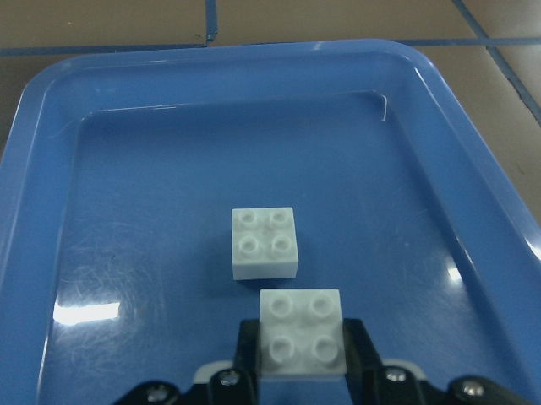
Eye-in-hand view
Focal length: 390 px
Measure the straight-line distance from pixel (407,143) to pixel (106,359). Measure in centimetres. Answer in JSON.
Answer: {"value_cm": 21.8}
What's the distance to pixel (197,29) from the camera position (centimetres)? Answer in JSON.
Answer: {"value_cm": 33.8}
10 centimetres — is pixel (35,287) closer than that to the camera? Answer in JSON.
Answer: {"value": false}
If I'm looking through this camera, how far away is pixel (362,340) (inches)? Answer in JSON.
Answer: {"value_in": 5.4}
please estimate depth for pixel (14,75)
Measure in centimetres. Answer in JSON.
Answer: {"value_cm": 29.2}
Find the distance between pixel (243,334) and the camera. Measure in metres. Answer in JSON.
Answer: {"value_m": 0.143}
